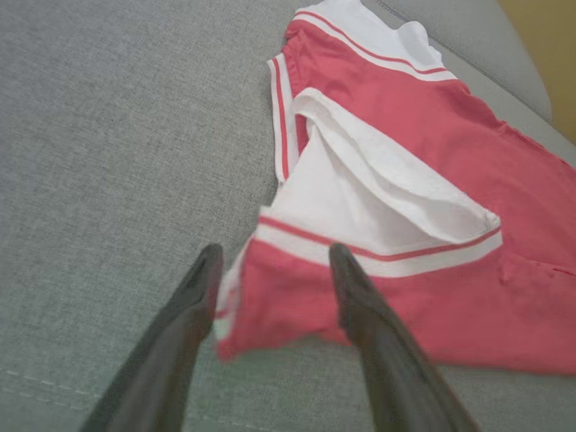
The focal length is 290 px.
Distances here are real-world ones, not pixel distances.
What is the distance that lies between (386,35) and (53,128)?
0.272 m

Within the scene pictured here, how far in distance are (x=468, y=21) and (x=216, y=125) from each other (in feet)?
2.190

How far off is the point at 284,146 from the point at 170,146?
0.062m

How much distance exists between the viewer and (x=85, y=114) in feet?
0.433

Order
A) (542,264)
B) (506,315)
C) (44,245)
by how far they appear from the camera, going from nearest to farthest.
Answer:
(44,245), (506,315), (542,264)

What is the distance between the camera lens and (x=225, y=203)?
144 mm

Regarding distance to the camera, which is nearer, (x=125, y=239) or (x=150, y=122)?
(x=125, y=239)

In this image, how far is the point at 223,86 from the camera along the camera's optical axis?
170 mm

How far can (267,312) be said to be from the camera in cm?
12.1

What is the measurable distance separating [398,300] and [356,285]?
8.4 cm

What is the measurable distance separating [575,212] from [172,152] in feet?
1.166

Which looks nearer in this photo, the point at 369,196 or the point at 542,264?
the point at 369,196

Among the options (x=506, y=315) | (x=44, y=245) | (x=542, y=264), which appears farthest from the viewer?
(x=542, y=264)

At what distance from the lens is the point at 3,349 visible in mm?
94

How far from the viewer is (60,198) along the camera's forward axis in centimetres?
11.6

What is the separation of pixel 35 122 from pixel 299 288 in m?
0.138

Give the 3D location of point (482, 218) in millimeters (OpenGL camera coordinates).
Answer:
(111, -2, -170)

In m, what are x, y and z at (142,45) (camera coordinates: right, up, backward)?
(-0.081, 0.094, -0.160)

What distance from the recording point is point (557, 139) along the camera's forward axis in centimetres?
41.3

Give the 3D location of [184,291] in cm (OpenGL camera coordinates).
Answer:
(-2.9, -2.2, -8.1)

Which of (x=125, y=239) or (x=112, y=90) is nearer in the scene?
(x=125, y=239)

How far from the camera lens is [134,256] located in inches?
4.74

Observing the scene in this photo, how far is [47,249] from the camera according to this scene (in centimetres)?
10.9
